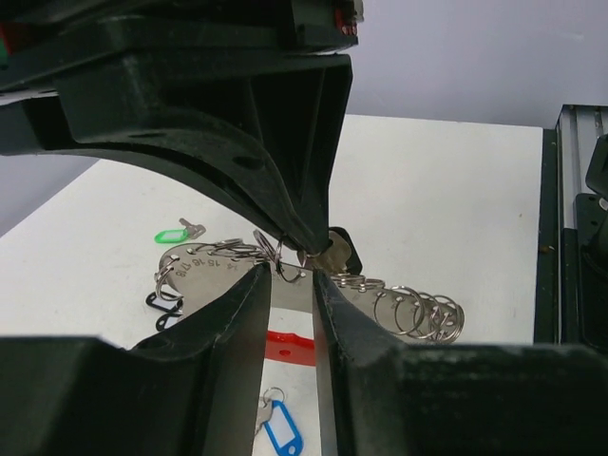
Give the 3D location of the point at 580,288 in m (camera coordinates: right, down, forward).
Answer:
(0.256, 0.051, 0.338)

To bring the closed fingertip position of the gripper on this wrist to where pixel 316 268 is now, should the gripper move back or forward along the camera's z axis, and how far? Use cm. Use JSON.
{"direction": "forward", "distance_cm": 2.1}

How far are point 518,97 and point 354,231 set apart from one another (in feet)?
1.170

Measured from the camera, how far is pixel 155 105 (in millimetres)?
62

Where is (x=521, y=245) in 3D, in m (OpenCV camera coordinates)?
(0.231, 0.014, 0.390)

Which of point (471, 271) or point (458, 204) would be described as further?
point (458, 204)

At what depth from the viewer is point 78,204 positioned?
1.924 feet

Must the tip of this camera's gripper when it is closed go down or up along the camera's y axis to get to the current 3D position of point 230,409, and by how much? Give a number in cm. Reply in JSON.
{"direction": "down", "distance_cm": 1.8}

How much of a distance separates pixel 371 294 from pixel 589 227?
341 mm

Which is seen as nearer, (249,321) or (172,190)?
(249,321)

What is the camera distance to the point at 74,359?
0.033m

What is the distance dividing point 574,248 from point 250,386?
401mm

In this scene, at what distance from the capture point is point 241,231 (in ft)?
1.567

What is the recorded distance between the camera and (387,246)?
42.1cm

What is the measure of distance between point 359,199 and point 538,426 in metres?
0.463

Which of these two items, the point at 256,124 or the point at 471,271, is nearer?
the point at 256,124

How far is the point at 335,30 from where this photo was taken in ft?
0.371

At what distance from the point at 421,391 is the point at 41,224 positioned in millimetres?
669

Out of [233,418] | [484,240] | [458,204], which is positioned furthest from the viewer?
[458,204]

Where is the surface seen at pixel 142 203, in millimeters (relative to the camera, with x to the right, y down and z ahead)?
(-238, -43, 558)

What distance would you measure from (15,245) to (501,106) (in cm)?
76.1

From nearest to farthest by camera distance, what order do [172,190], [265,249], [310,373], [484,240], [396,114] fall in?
[265,249] → [310,373] → [484,240] → [172,190] → [396,114]

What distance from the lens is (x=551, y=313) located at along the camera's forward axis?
33.6 cm

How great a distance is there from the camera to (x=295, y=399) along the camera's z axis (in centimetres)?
31.6

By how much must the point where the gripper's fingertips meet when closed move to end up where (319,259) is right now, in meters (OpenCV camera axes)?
(0.013, -0.005, 0.020)

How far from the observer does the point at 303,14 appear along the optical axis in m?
0.097

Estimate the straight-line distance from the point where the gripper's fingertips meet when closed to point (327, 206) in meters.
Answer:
0.034
